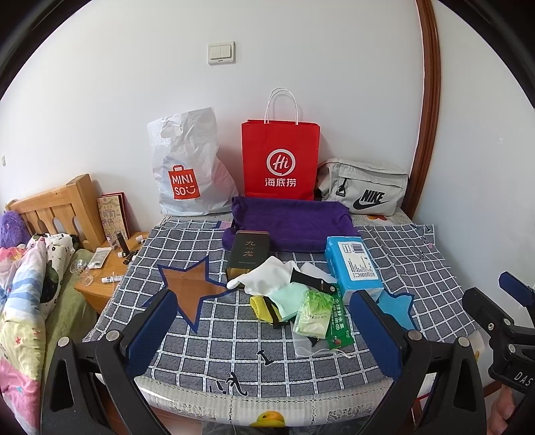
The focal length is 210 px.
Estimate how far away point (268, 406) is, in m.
0.23
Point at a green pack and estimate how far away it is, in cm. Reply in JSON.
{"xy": [338, 336], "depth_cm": 31.3}
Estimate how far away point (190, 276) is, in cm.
42.8
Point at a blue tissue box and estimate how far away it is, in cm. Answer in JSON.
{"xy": [350, 263], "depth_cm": 39.4}
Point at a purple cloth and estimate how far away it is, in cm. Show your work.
Pixel: (298, 225)
Edge pixels: (233, 223), (353, 226)
Apparent size = sqrt((353 - 233)**2 + (226 - 223)**2) = 120 px
Physical size ~ 33.9 cm
Distance = focal length * physical size / apparent size = 210 * 33.9 / 120 = 59.3 cm
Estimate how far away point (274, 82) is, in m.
0.54
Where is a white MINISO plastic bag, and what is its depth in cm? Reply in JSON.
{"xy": [194, 183], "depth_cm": 53.0}
